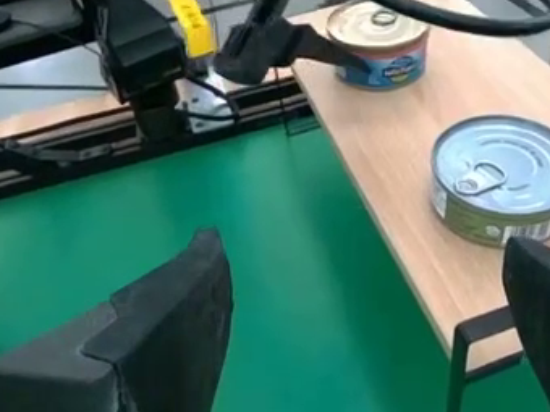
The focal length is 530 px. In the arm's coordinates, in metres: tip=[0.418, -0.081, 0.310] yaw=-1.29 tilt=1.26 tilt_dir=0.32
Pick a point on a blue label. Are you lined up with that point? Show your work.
Blue label: at (398, 71)
Spot straight below the gripper: below the picture
Offset right in the picture: about 0.035 m
Offset up in the picture: about 0.307 m
Picture right, in the arm's axes = (cos(yaw), sin(yaw)) = (cos(-1.29), sin(-1.29)) = (0.277, -0.961)
Picture up, in the arm's axes = (-sin(yaw), cos(yaw)) = (0.961, 0.277)
Move = offset right * picture right + offset up * picture up = 0.035 * (0.277, -0.961) + 0.307 * (0.961, 0.277) = (0.305, 0.051) m
Target = tip + move = (0.418, -0.081) + (0.305, 0.051) = (0.723, -0.030) m
Distance to move = sqrt(0.305^2 + 0.051^2) = 0.309 m
Lined up (within 0.02 m)? 0.309 >= 0.02, so no
